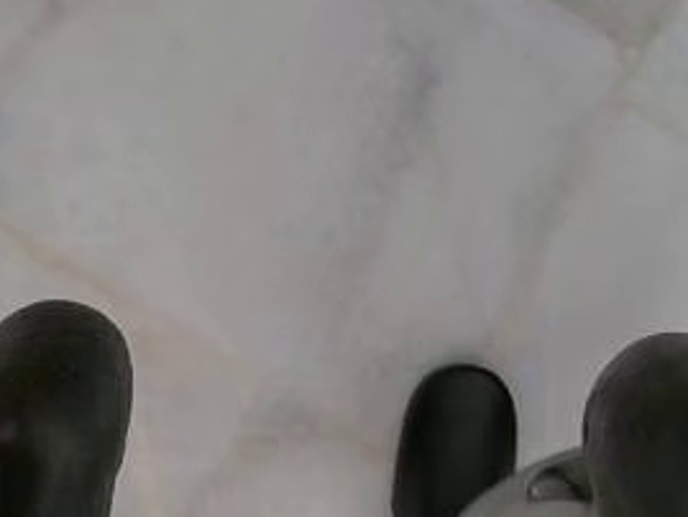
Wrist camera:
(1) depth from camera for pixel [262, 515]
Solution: 63.0cm
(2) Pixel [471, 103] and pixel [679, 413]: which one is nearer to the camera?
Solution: Pixel [679, 413]
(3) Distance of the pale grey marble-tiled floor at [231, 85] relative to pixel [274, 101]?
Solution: 2.8cm
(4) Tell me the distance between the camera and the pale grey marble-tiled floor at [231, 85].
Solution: 64.3cm
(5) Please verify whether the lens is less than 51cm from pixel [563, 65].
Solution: Nope
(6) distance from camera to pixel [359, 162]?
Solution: 64.1cm
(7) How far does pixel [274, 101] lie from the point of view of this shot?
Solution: 64.3cm
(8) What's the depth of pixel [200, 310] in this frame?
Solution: 63.6cm
